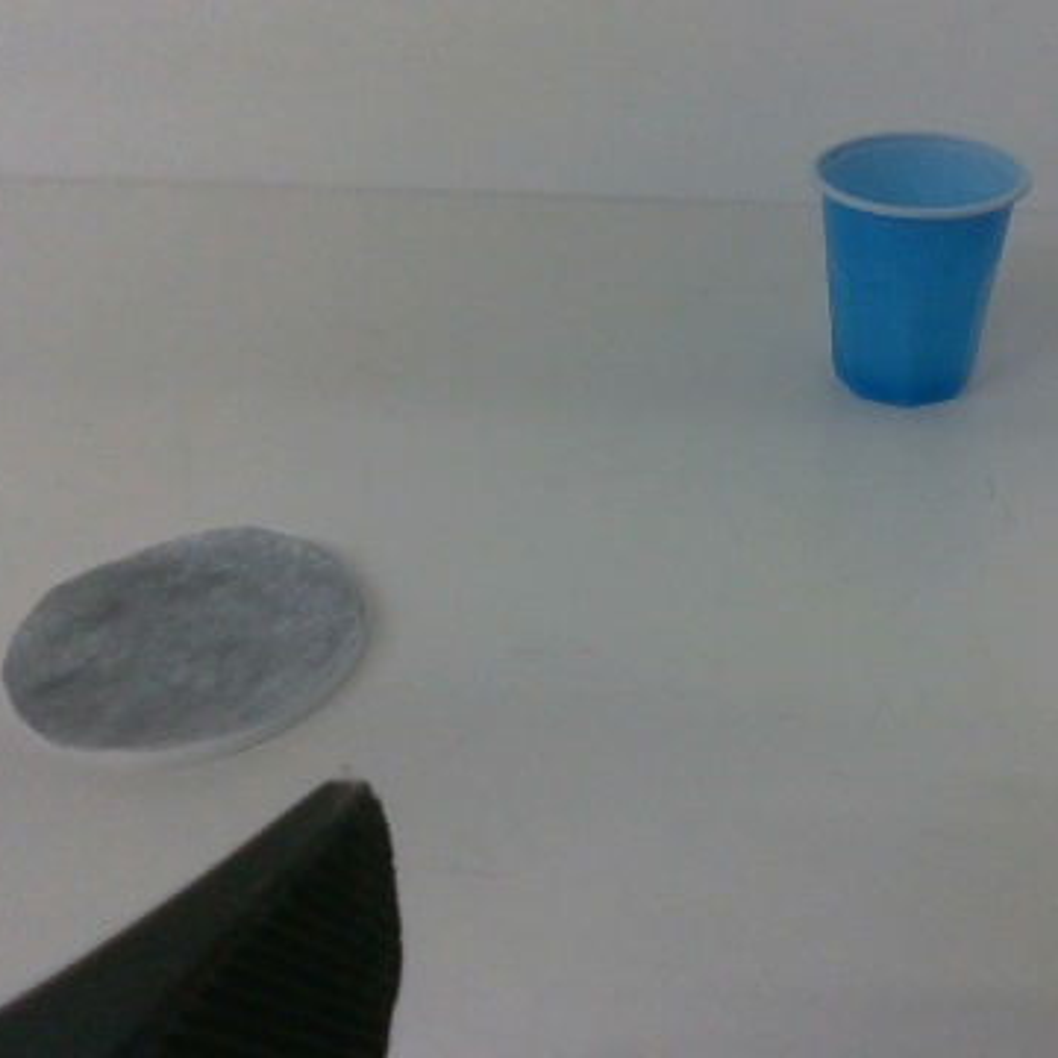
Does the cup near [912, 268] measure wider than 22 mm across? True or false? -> true
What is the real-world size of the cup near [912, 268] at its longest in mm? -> approx. 93 mm
